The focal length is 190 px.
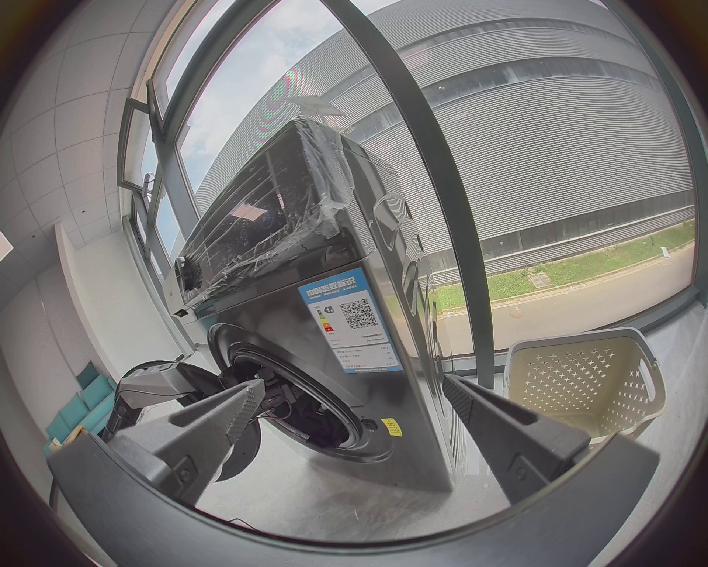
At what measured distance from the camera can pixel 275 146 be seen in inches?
4.60

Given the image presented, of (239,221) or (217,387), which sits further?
(217,387)

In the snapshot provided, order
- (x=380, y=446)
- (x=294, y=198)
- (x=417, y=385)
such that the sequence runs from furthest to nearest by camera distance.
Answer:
(x=380, y=446), (x=417, y=385), (x=294, y=198)

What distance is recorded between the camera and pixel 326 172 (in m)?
0.118

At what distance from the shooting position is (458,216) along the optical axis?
392mm

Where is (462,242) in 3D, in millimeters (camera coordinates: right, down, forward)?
(252, -96, 407)

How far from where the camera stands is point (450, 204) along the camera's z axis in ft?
1.283

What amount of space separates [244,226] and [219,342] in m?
0.293

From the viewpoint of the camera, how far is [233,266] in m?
0.179

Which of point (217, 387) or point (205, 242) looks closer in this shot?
point (205, 242)

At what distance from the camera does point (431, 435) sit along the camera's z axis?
21.6 cm

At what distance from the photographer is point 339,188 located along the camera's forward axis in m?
0.127

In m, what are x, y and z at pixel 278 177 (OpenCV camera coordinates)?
(-0.055, -0.078, 0.123)

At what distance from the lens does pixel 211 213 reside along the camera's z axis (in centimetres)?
17.6

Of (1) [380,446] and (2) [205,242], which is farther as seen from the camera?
(1) [380,446]

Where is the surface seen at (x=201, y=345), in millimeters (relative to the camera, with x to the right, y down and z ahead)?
(-360, 145, 369)

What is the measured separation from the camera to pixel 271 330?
0.233 metres

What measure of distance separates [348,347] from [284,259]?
109 millimetres

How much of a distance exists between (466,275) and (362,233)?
39.0 cm

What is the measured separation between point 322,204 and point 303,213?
1.6 centimetres

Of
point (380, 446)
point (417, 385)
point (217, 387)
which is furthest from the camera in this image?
point (217, 387)

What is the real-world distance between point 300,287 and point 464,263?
400 mm

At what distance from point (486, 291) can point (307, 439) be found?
1.908 feet
